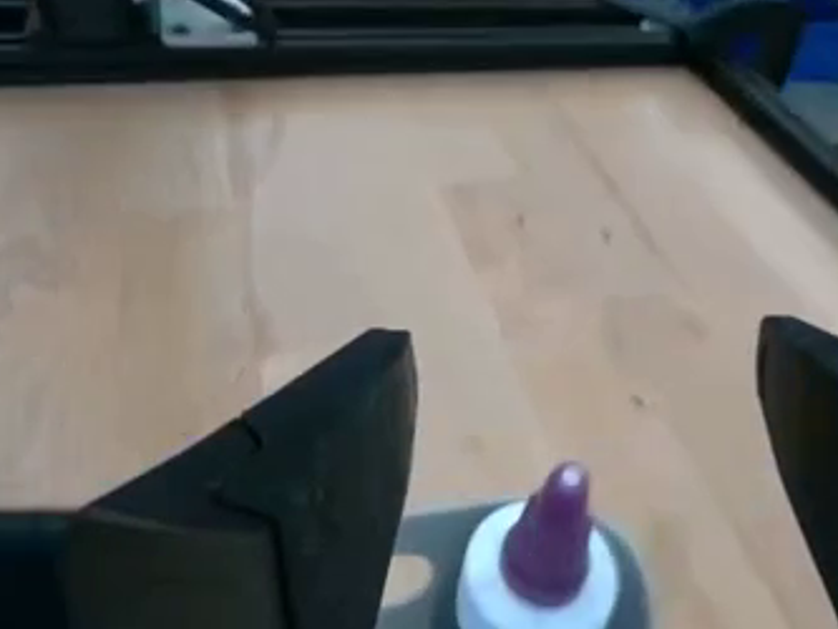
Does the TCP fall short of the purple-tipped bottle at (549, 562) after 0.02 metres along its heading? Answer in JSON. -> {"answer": false}
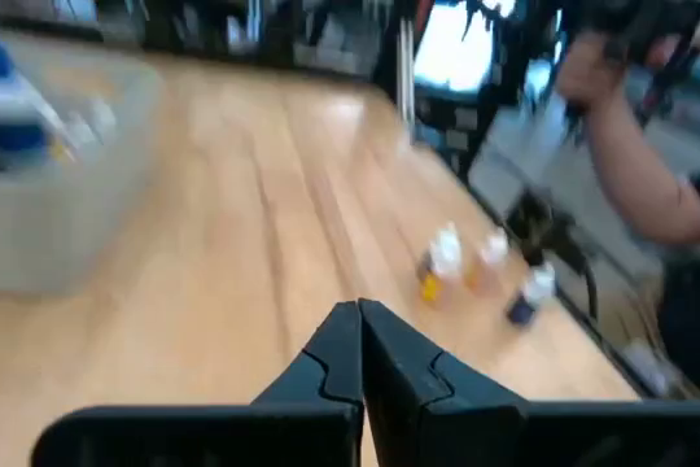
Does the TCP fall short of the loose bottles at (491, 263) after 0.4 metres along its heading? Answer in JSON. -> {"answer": false}
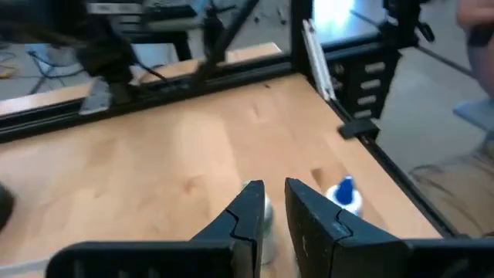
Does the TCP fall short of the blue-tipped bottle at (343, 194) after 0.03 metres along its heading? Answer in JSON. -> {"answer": true}
